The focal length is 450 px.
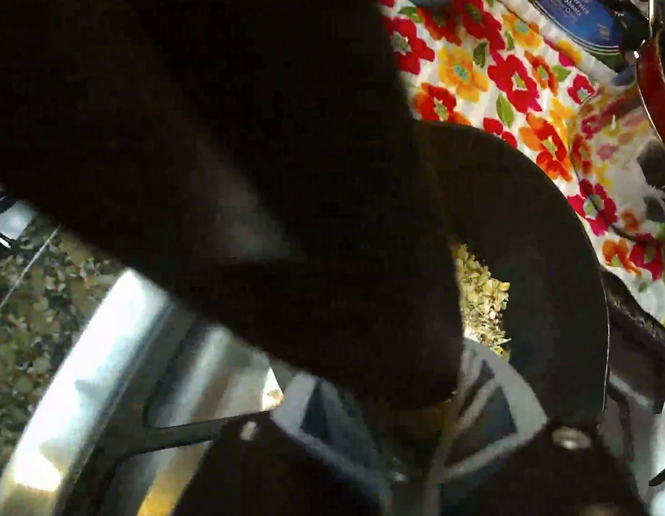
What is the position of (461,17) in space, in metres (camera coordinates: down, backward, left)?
(-0.260, -0.439, -0.134)

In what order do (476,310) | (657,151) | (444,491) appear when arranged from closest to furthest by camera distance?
(444,491) → (476,310) → (657,151)

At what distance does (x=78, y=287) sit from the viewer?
0.756 feet

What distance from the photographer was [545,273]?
23.4cm

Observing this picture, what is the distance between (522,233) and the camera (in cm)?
23.4

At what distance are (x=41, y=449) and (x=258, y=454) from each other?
178 mm

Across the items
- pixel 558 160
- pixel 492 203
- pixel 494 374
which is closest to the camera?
pixel 494 374

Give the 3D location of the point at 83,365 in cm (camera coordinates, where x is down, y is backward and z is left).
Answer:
(5.2, -21.6, 11.9)

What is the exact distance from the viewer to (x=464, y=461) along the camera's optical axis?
0.074 metres

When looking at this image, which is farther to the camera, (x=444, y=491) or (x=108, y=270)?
(x=108, y=270)

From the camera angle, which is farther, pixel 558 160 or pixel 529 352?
pixel 558 160

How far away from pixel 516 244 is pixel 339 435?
7.59 inches

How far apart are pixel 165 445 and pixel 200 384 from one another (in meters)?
0.031

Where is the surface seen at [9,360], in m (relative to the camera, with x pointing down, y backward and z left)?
(0.049, -0.208, 0.154)

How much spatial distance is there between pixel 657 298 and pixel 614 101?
217 mm

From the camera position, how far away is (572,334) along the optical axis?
220 millimetres

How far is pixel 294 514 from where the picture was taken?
6.5cm

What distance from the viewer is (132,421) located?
0.193 meters

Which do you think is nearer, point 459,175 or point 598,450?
point 598,450

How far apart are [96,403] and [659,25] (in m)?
0.562

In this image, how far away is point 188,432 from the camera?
20.1 cm

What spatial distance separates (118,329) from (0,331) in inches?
2.22

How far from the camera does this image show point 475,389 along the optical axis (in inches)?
3.55
